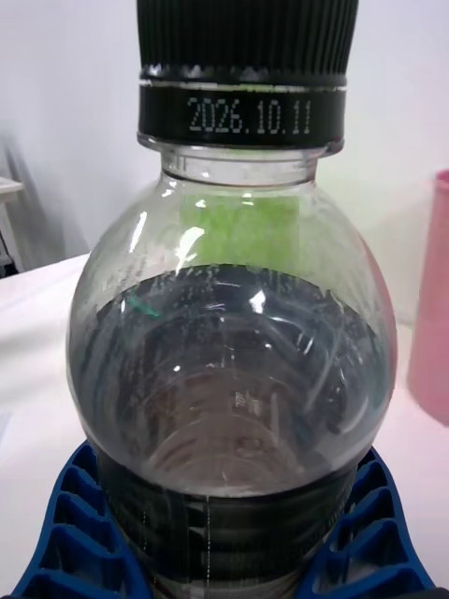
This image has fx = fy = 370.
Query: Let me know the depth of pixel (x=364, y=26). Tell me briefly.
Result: Roughly 16.7 inches from the viewpoint.
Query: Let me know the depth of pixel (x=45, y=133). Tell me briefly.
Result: Roughly 51.8 inches from the viewpoint.
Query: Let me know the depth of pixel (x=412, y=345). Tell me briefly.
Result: Roughly 15.1 inches from the viewpoint.
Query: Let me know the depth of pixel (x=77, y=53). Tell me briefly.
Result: Roughly 36.9 inches from the viewpoint.
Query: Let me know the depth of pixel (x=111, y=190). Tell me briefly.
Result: Roughly 42.4 inches from the viewpoint.
